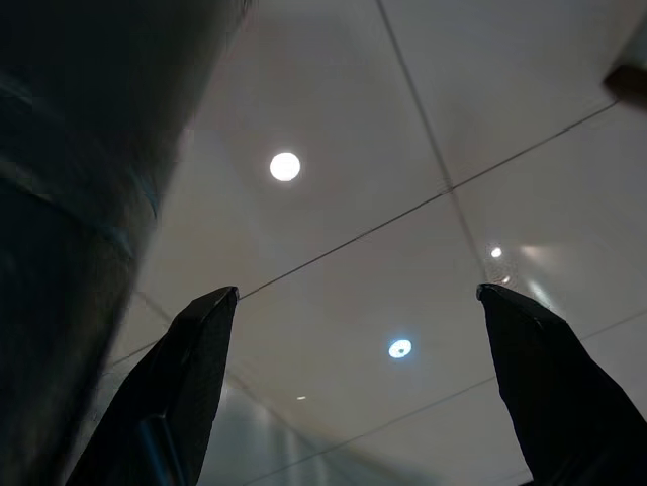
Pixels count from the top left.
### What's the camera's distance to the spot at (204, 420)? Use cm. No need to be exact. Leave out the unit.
9

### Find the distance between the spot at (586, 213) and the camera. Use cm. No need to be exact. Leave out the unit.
83

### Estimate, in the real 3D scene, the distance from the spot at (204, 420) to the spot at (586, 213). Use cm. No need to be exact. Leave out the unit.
93

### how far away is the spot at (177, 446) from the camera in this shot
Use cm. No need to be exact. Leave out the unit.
7

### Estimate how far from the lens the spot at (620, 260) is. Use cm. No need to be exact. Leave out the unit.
88

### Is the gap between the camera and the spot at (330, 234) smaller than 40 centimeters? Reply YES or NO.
NO.

